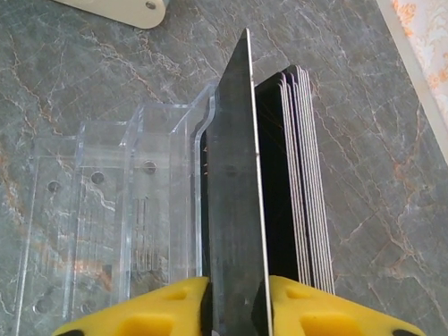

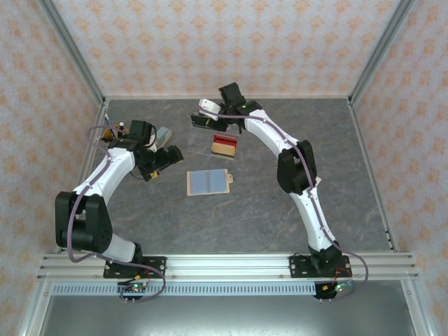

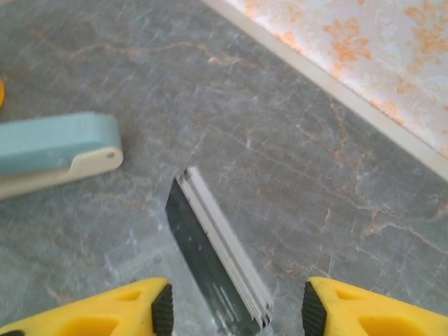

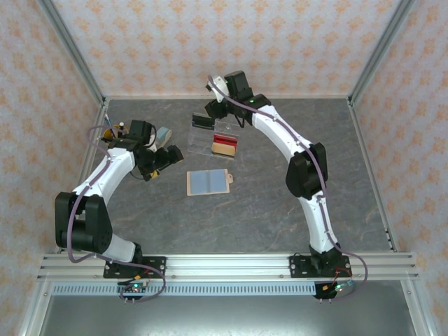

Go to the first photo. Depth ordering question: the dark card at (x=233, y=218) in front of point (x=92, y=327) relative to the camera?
No
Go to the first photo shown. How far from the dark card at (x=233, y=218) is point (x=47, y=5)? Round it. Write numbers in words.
Eight inches
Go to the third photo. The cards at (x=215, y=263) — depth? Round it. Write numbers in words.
Seven inches
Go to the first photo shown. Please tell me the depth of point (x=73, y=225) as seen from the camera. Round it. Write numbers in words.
Eight inches
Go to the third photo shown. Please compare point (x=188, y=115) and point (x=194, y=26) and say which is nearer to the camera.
Point (x=188, y=115)
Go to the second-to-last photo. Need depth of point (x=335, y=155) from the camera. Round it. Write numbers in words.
Thirteen inches
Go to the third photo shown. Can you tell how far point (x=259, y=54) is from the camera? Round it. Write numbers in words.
Sixteen inches
